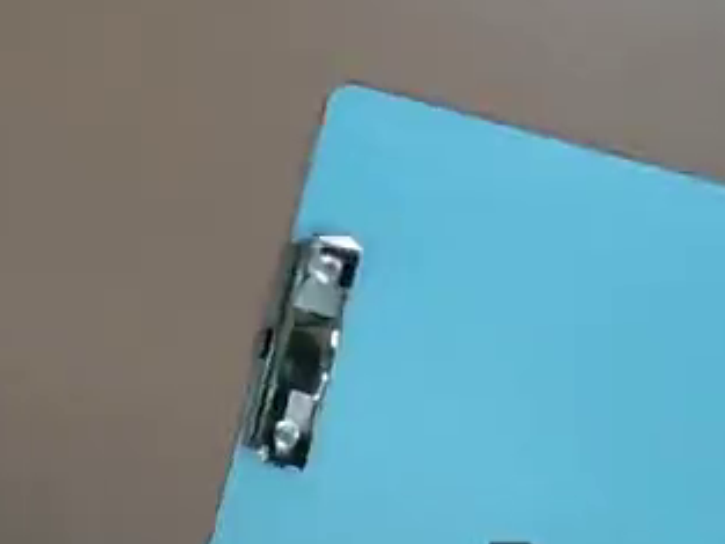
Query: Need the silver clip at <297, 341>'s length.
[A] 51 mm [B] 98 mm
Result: [B] 98 mm
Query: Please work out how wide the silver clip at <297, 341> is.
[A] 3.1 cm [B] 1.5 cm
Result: [A] 3.1 cm
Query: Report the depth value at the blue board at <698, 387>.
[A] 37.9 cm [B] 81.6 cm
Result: [A] 37.9 cm
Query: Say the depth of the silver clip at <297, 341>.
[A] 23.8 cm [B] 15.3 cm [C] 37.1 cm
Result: [C] 37.1 cm
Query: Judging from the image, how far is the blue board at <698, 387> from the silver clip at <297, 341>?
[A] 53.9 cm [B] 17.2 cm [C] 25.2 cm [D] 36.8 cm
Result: [B] 17.2 cm
